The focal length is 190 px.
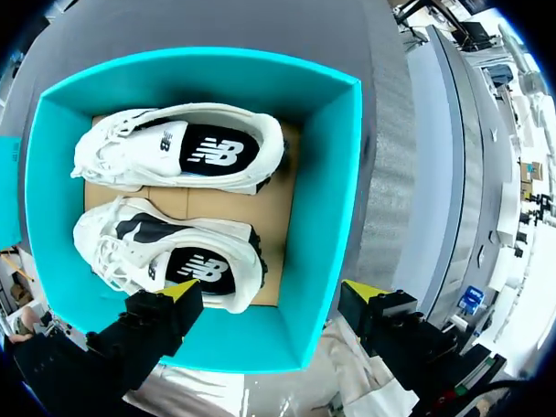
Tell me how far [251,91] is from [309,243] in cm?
16.9

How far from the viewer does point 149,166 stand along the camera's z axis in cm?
14.3

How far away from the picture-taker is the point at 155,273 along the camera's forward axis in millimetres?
148

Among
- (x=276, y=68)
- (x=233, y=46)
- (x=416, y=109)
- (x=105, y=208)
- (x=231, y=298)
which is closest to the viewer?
(x=276, y=68)

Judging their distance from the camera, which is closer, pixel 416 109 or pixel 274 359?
pixel 274 359

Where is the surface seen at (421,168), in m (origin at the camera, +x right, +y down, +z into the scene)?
(0.313, -0.087, 0.331)

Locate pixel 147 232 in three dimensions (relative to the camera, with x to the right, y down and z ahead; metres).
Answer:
(-0.137, 0.025, 0.169)

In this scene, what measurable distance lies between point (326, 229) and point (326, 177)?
0.158 ft

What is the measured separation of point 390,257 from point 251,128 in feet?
1.150

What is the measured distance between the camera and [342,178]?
146 mm

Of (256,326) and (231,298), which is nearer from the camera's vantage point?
(231,298)

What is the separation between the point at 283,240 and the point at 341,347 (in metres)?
0.755

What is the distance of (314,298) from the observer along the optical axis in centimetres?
16.7

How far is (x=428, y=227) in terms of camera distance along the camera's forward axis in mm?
504

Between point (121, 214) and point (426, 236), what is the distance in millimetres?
796

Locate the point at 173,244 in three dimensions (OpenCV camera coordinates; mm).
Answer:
(-99, 34, 162)

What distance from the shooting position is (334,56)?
25.3 cm

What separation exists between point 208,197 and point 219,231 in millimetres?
54

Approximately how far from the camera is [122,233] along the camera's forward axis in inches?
6.45

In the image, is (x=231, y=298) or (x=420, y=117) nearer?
(x=231, y=298)

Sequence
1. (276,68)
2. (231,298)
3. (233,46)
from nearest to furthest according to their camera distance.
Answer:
(276,68) → (231,298) → (233,46)

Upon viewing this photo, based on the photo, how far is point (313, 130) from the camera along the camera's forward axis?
0.213 meters

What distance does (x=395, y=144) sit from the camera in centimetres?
30.0
